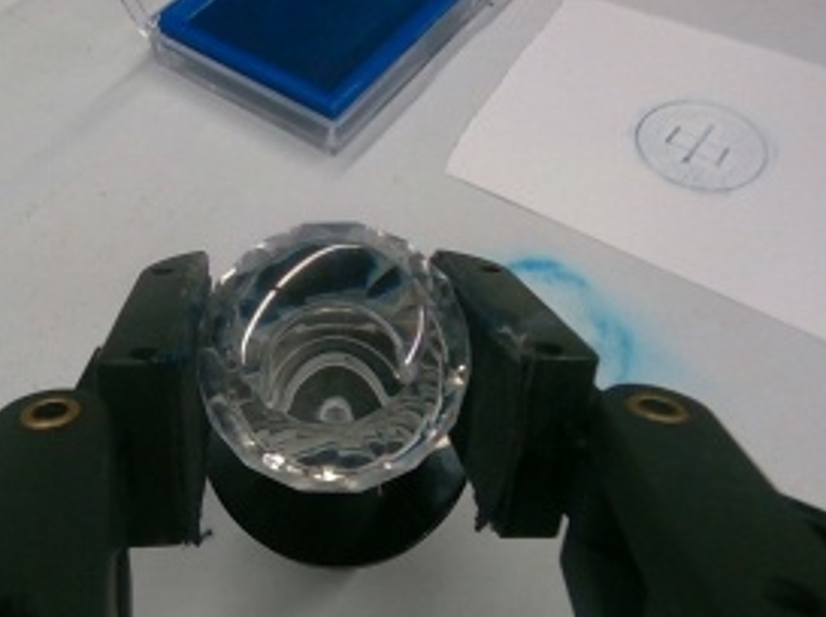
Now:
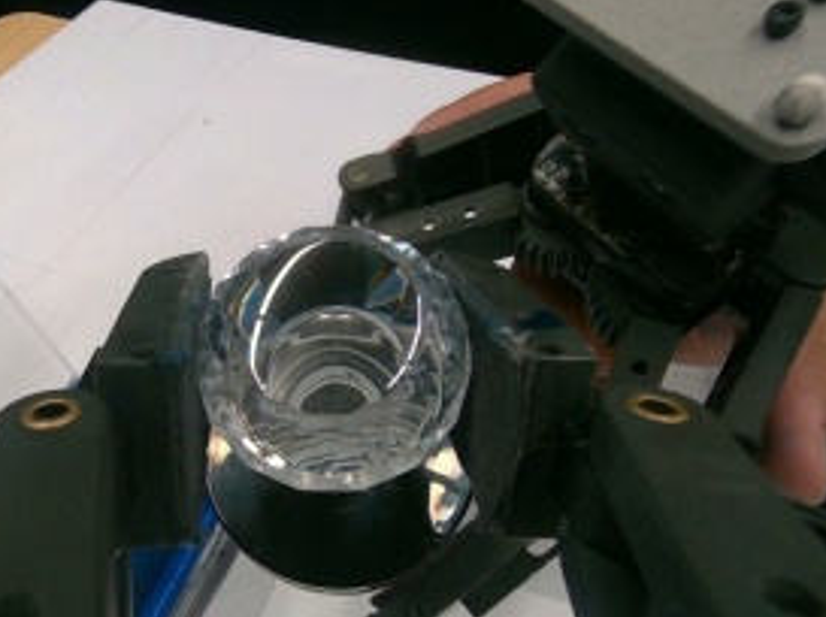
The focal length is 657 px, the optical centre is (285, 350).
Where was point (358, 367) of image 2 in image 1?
moved
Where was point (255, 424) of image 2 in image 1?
moved
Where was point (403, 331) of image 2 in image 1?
moved
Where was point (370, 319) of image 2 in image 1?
moved
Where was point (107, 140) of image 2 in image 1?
out of view
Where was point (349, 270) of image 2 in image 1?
moved
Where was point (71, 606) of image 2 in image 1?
on the gripper
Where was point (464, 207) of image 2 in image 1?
out of view
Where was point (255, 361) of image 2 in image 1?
moved
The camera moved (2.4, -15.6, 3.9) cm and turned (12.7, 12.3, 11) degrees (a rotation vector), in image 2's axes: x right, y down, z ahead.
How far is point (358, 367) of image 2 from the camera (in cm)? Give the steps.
In image 1: it moved, so can't triangulate
Estimated depth ≈ 9.8 cm
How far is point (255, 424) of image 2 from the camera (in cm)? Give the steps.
In image 1: it moved, so can't triangulate
Estimated depth ≈ 9.3 cm
